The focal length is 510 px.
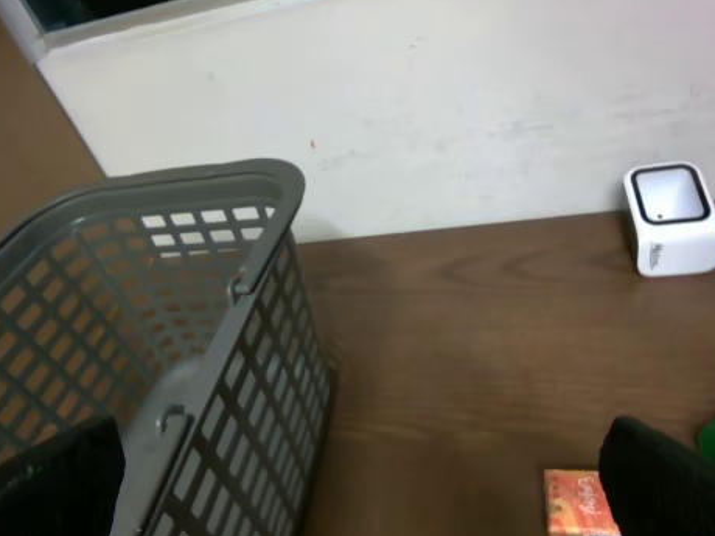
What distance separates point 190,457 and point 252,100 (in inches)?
20.63

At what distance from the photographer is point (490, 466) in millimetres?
479

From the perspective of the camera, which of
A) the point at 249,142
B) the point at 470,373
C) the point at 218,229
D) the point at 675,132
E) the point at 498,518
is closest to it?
the point at 498,518

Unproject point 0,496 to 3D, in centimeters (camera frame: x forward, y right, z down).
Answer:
(6.5, -4.6, 3.0)

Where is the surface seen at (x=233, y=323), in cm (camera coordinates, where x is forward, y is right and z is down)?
(30.8, -7.5, 3.4)

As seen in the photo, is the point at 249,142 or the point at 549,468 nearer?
the point at 549,468

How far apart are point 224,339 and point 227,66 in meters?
0.479

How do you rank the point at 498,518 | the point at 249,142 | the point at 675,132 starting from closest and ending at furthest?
1. the point at 498,518
2. the point at 675,132
3. the point at 249,142

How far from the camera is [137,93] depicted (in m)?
0.702

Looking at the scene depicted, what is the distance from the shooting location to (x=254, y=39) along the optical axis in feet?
2.063

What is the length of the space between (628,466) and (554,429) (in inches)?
17.63

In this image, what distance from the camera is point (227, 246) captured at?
1.648 feet

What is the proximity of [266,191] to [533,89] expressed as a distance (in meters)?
0.377

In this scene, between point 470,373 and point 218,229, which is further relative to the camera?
point 470,373

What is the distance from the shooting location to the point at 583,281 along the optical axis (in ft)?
2.039

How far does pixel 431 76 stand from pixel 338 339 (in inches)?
13.81

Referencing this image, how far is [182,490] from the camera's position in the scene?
273 mm

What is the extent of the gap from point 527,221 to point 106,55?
2.060 ft

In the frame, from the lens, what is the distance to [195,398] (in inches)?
10.65

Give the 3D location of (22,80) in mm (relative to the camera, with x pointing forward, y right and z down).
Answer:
(641, -430, -242)

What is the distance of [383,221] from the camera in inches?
30.81

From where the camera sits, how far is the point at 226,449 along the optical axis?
1.048ft

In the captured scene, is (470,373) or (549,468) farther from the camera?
(470,373)
